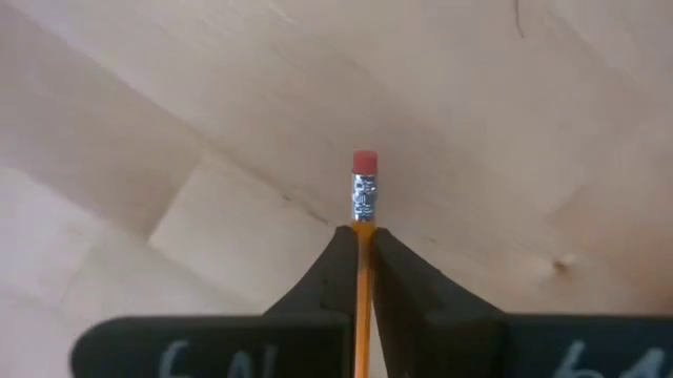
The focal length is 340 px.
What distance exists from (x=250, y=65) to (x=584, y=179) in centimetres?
12.0

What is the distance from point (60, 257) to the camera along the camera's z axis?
12.7cm

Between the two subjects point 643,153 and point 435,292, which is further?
point 643,153

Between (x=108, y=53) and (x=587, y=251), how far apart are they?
17.9cm

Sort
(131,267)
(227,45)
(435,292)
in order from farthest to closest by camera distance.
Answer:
(131,267) > (227,45) > (435,292)

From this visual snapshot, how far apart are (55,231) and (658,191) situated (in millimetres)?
218

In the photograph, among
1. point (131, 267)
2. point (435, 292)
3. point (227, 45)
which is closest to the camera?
point (435, 292)

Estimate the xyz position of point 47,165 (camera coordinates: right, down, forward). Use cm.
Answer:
(-9.8, -0.8, 11.5)

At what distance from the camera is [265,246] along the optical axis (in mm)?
126

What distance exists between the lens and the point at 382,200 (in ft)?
0.395

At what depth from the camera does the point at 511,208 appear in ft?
0.400

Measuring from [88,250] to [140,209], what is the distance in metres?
0.028

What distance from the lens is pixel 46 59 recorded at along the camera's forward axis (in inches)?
4.10

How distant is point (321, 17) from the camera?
101 millimetres

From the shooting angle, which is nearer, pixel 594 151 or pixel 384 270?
pixel 384 270

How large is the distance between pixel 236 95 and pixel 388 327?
82 millimetres

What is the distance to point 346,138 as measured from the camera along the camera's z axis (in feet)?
0.371

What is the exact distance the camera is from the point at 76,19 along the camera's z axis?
10.1 cm

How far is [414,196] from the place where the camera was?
12.0cm

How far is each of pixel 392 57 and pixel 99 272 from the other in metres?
0.133

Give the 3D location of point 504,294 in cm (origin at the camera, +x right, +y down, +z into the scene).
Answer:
(6.6, 4.2, 13.4)

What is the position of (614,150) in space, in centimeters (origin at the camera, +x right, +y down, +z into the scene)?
(9.5, -1.3, 11.5)

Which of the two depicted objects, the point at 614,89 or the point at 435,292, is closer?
the point at 435,292
